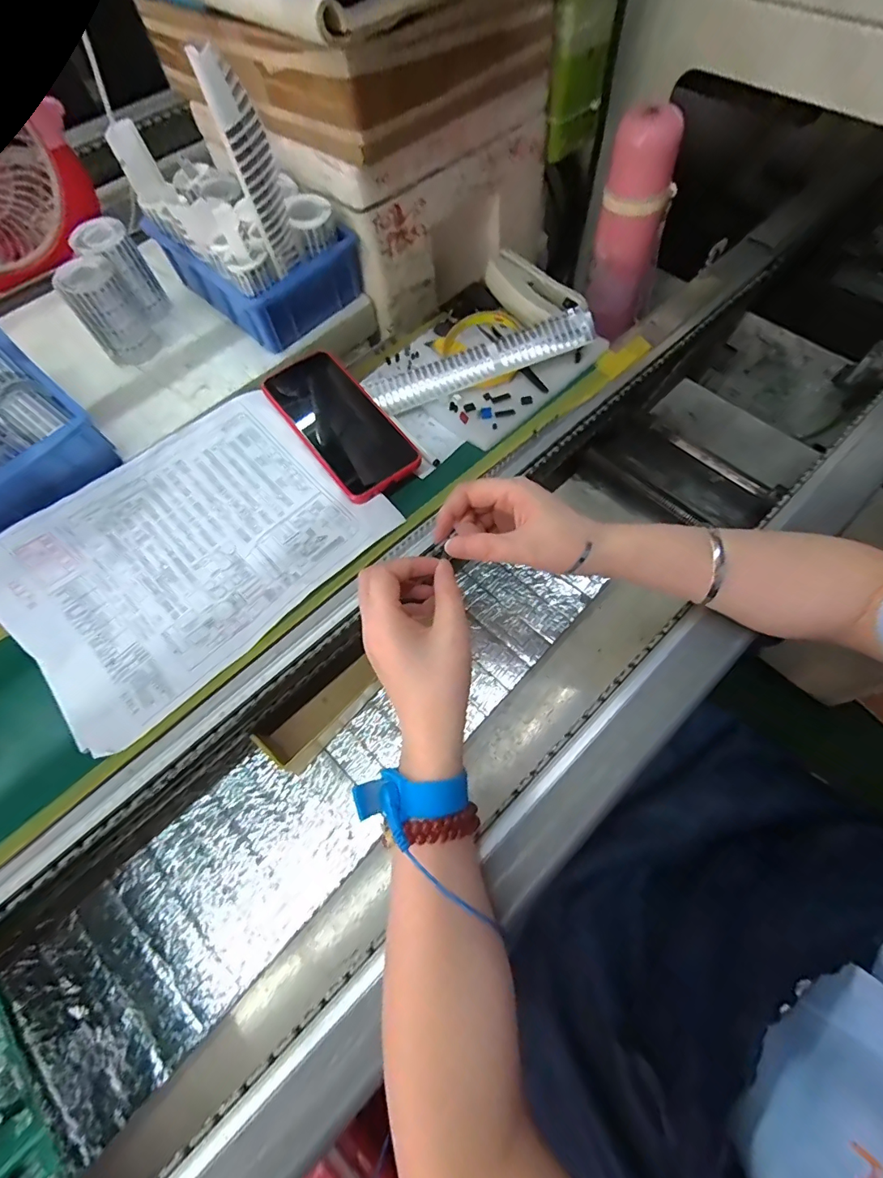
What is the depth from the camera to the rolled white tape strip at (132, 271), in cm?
46.3
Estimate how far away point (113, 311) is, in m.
0.424
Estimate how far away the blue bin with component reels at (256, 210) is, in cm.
41.8
